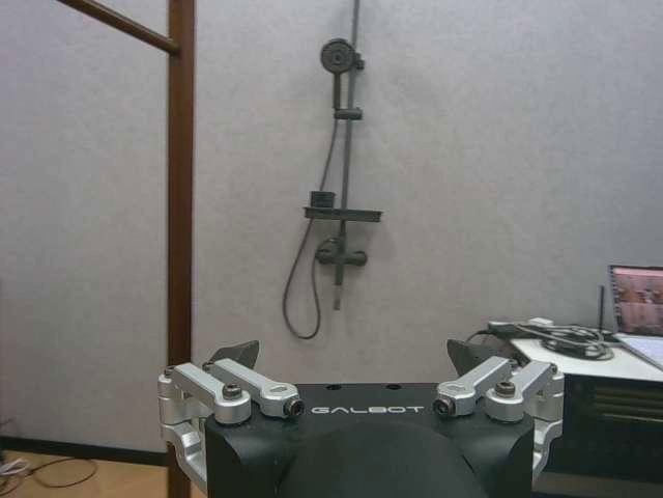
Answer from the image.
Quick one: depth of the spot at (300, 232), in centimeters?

Around 159.6 cm.

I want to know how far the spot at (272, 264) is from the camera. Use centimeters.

161.8 cm from the camera.

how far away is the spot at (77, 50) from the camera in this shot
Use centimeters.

The camera is 160.4 cm from the spot at (77, 50).

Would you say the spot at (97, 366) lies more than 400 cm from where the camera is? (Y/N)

N

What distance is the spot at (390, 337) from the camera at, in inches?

63.3 in or so.

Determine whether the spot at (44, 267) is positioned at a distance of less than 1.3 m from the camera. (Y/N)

N

